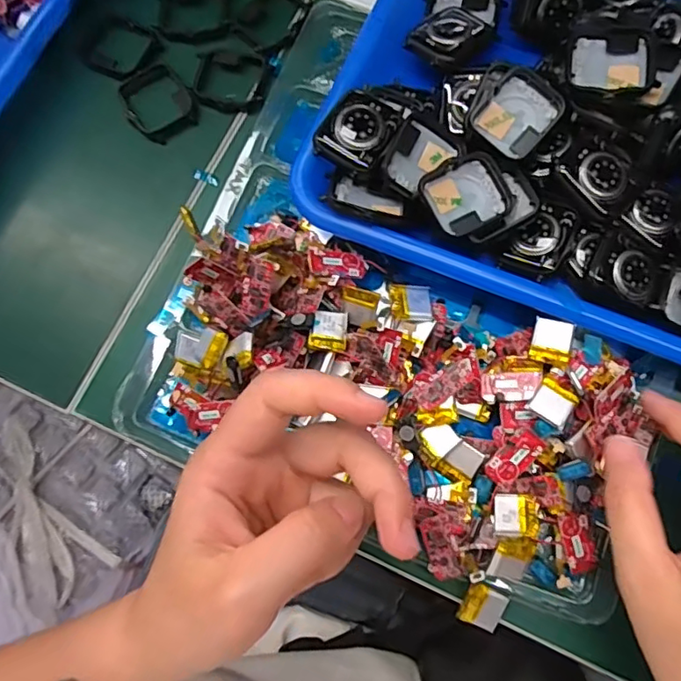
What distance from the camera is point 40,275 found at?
0.35 meters

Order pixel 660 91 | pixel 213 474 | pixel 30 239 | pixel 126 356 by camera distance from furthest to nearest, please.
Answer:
pixel 30 239, pixel 126 356, pixel 660 91, pixel 213 474

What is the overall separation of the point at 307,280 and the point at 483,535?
0.15 m

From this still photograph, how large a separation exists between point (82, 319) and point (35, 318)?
3.0 cm

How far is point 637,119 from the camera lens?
27.0 centimetres

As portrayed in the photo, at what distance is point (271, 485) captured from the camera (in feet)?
0.69

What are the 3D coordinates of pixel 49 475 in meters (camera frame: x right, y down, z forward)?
(-0.404, 0.189, 0.860)

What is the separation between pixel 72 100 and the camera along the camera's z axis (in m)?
0.37

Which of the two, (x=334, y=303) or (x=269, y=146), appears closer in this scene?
(x=334, y=303)

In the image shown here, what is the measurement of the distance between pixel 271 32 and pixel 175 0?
65mm

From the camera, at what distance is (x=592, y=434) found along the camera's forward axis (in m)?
0.25

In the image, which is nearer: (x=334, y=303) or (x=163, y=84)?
(x=334, y=303)

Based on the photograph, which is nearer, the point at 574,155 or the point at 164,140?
the point at 574,155

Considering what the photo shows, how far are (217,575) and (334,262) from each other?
15.7cm

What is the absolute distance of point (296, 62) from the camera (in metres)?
0.34

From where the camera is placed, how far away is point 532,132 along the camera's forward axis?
278 millimetres

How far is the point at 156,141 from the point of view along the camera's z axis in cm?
35.0

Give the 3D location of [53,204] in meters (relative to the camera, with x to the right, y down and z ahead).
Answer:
(-0.168, -0.081, 0.358)

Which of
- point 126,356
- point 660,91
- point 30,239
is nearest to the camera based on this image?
point 660,91

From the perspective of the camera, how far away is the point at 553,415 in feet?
0.82

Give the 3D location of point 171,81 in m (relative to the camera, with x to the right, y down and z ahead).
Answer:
(-0.100, -0.157, 0.354)

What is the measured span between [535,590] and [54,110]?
394 millimetres

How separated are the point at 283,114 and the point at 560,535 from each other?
272 mm
